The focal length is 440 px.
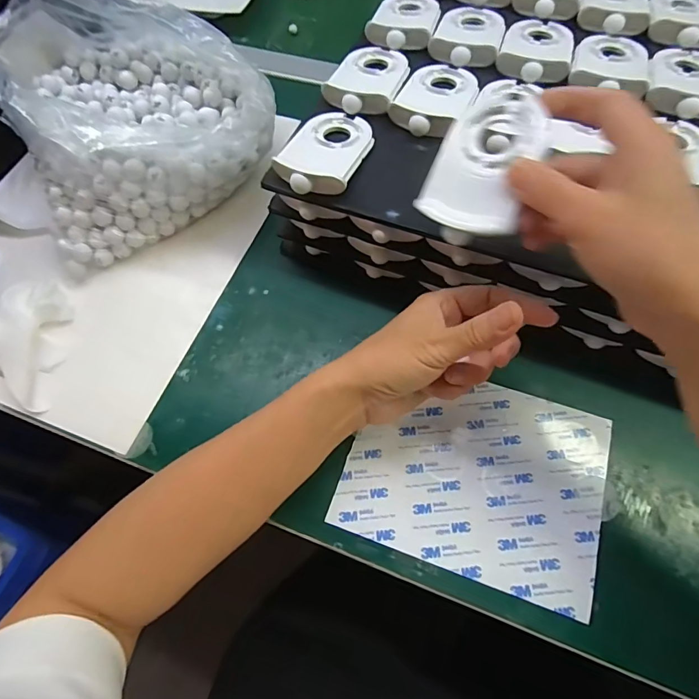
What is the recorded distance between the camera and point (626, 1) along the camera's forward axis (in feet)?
1.297

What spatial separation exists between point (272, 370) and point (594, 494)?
25.2 centimetres

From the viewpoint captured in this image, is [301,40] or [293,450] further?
[301,40]

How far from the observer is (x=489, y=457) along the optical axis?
318 millimetres

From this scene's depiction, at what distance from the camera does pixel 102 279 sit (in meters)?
0.406

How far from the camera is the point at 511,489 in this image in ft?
1.009

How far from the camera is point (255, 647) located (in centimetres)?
43.8

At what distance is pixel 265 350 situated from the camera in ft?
1.201

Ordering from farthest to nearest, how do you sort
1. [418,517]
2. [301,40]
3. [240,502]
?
[301,40] → [418,517] → [240,502]

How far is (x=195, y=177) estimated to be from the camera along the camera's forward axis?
1.236 ft

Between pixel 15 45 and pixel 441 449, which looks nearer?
pixel 441 449

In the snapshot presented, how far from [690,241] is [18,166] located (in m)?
0.575

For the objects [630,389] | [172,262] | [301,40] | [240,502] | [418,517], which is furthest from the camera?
[301,40]

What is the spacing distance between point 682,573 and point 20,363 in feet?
1.635

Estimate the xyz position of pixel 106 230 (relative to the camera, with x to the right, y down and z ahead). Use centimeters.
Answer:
(-21.3, -10.5, 39.0)

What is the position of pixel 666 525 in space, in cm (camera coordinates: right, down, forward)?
(21.1, 11.7, 29.3)

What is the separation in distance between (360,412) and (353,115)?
0.783ft

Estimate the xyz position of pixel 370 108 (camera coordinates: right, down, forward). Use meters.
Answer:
(0.017, -0.196, 0.356)

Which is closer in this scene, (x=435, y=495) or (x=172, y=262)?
(x=435, y=495)

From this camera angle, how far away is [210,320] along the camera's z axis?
38.1 cm

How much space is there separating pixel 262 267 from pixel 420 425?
20.1 centimetres

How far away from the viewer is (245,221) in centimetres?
42.6

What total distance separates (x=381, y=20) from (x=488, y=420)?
0.364 meters
